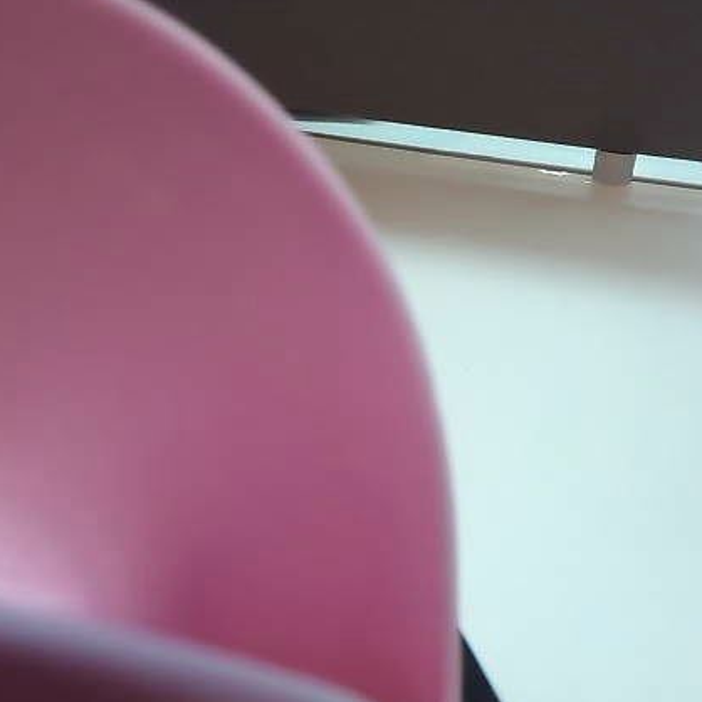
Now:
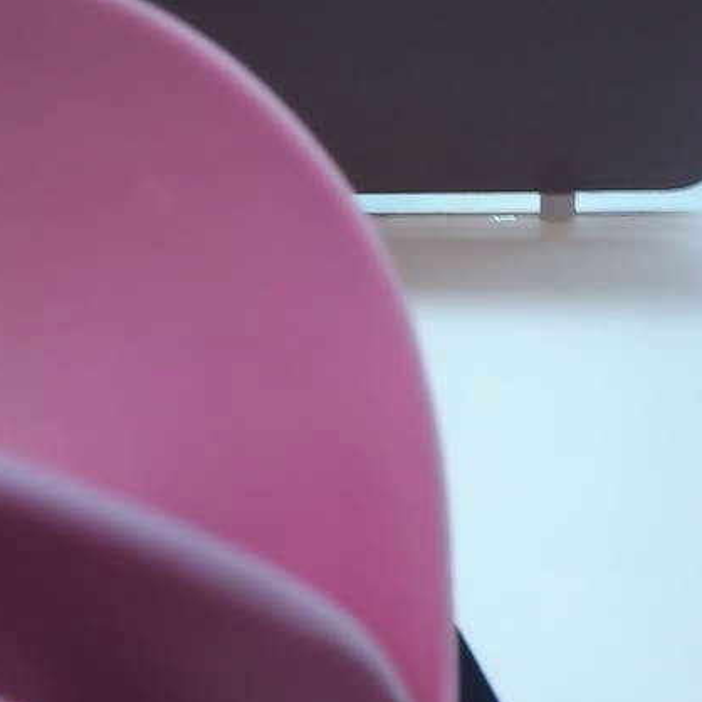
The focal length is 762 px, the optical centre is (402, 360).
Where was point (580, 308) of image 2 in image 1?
[616, 283]
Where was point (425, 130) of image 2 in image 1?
[481, 62]
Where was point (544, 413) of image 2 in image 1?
[554, 393]
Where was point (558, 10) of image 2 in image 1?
out of view
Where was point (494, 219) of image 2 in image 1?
[543, 172]
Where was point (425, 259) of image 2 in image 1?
[459, 205]
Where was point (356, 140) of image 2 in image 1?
[405, 63]
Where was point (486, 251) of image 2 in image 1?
[527, 205]
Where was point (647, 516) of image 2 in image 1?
[645, 525]
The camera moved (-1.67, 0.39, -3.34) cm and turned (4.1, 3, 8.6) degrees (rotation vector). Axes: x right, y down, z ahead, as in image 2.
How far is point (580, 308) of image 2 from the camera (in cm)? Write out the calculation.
Same point in image 1: (616, 283)
Lens distortion: small
Corrected for the turn = (616, 283) rotated by (-4.1, -3, -8.6) degrees = (563, 311)
Parallax in x = 563 - 580 = -17 px
Pixels from centre = 563 - 402 = 161 px
Depth = (focal length · move right - pixels from centre · move ahead) / parallax = (762 · (-1.67) - 161 · (-3.34)) / (-17) = (-1272.54 - (-537.74)) / (-17) = -734.8 / (-17) = 43.2 cm
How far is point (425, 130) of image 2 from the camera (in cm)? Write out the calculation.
Same point in image 1: (481, 62)
Lens distortion: small
Corrected for the turn = (481, 62) rotated by (-4.1, -3, -8.6) degrees = (399, 119)
Parallax in x = 399 - 425 = -26 px
Pixels from centre = 399 - 402 = -3 px
Depth = (focal length · move right - pixels from centre · move ahead) / parallax = (762 · (-1.67) - (-3) · (-3.34)) / (-26) = (-1272.54 - 10.02) / (-26) = -1282.56 / (-26) = 49.3 cm
